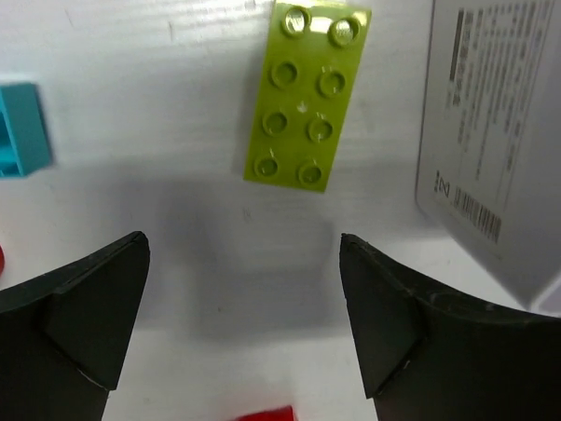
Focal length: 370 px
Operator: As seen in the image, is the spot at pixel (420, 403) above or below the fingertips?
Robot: Below
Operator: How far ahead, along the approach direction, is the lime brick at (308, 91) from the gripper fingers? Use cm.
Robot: Around 2.5 cm
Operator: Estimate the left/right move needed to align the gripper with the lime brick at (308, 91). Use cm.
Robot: Right 2.3 cm
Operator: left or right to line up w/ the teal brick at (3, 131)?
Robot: Left
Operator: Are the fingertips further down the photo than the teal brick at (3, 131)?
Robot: Yes
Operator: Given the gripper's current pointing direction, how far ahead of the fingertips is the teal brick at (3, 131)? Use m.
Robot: Around 0.018 m
